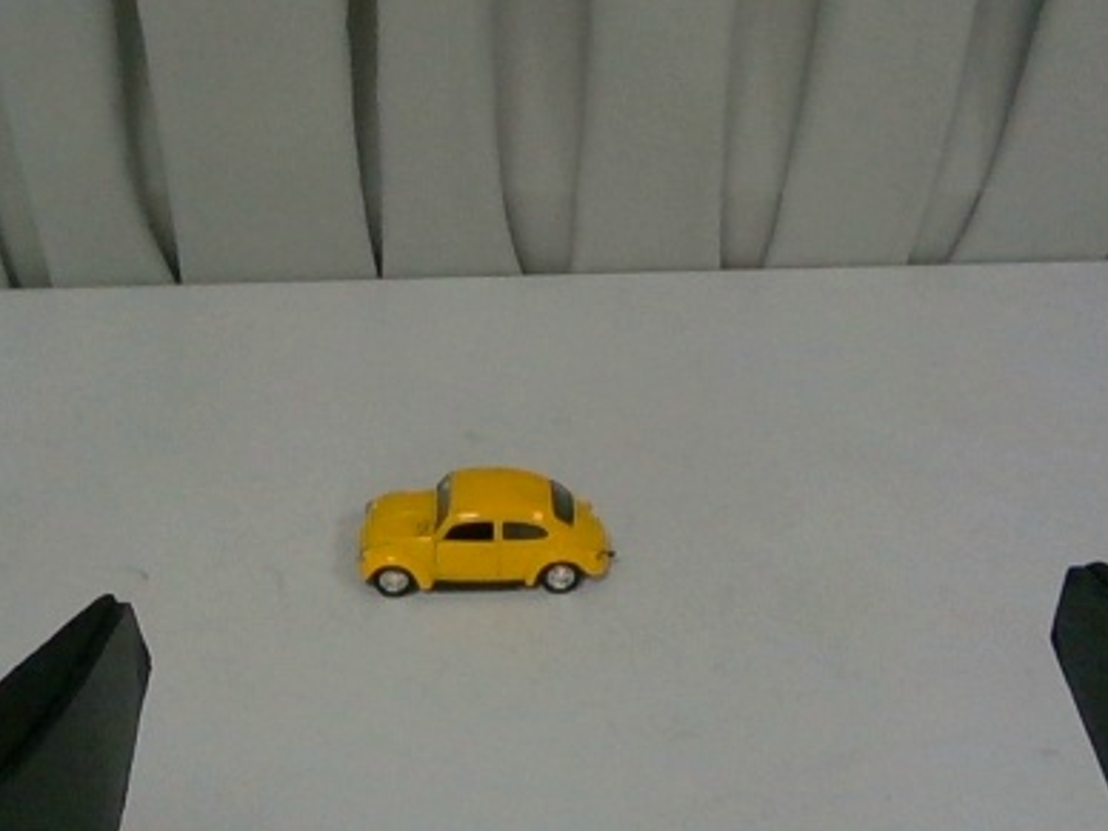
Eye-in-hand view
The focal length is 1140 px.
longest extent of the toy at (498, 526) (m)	0.101
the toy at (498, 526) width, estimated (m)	0.048
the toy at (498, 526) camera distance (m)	0.458
